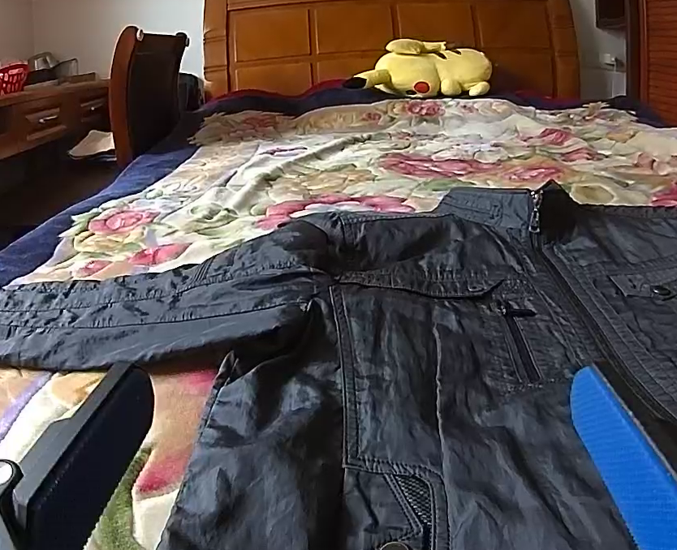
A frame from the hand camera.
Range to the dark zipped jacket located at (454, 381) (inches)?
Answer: 11.9 inches.
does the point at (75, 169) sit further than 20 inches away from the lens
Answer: Yes.
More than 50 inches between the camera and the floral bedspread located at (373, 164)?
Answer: No.
